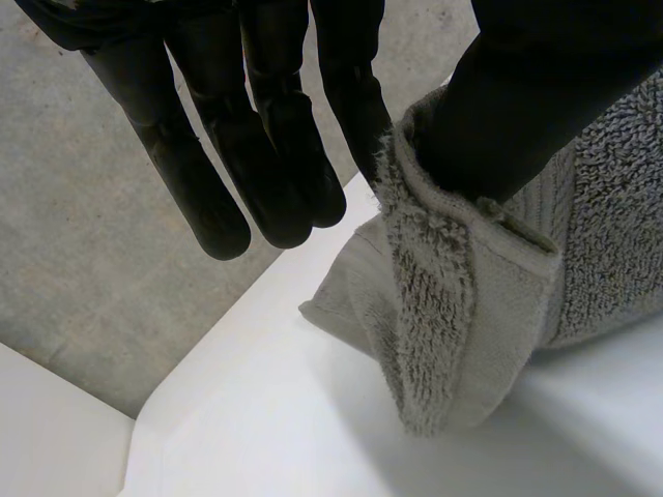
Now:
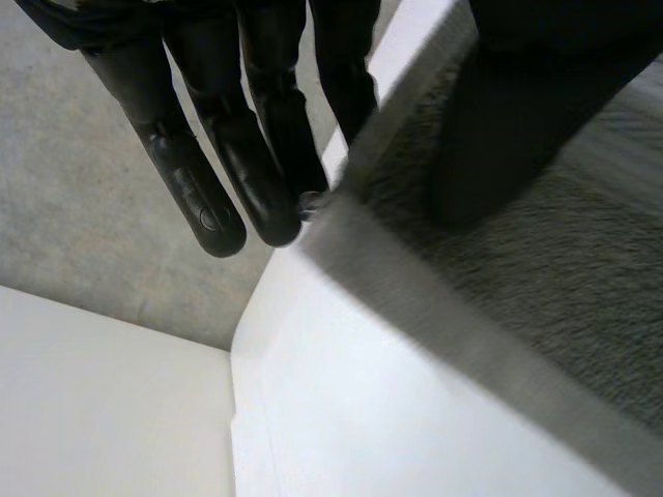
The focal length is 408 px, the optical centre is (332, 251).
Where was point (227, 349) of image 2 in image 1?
[132, 416]
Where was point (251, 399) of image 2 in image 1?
[147, 473]
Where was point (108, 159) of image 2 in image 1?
[84, 202]
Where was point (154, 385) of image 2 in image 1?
[45, 438]
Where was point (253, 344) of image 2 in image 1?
[165, 415]
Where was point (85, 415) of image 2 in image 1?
out of view
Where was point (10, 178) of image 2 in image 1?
out of view
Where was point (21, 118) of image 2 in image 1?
[17, 144]
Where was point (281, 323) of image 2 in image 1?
[202, 399]
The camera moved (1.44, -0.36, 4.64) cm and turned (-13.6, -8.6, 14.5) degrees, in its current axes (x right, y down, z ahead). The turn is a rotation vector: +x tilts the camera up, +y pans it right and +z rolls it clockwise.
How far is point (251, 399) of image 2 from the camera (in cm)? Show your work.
In image 1: (147, 473)
Lens distortion: small
Corrected for the turn = (147, 473) rotated by (13.6, 8.6, -14.5) degrees = (271, 380)
Shift in x = 271 - 251 = 20 px
Pixels from centre = 271 - 332 = -61 px
Depth = (focal length * move right - pixels from centre * move ahead) / shift = (408 * 1.44 - (-61) * 4.64) / 20 = (587.52 - (-283.04)) / 20 = 870.56 / 20 = 43.5 cm
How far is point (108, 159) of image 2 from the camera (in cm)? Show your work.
In image 1: (84, 202)
Lens distortion: small
Corrected for the turn = (84, 202) rotated by (13.6, 8.6, -14.5) degrees = (138, 163)
Shift in x = 138 - 108 = 30 px
Pixels from centre = 138 - 332 = -194 px
Depth = (focal length * move right - pixels from centre * move ahead) / shift = (408 * 1.44 - (-194) * 4.64) / 30 = (587.52 - (-900.16)) / 30 = 1487.68 / 30 = 49.6 cm
